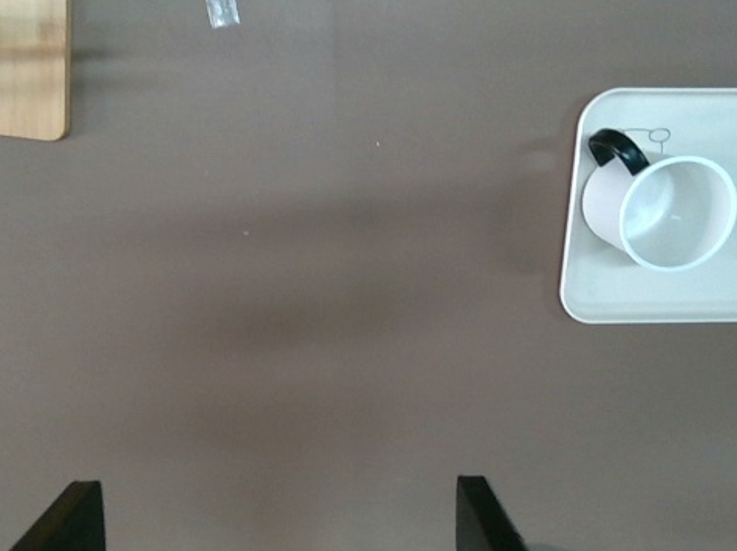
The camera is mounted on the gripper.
**Question:** If you had to point to where the black loop handle is, would you point left or right of centre?
a) left
b) right
**Answer:** b

**Question:** Suppose the black loop handle was the goal and the gripper had been traveling to the right as the camera sees it. Has it stopped short or overshot?
a) stopped short
b) overshot
**Answer:** a

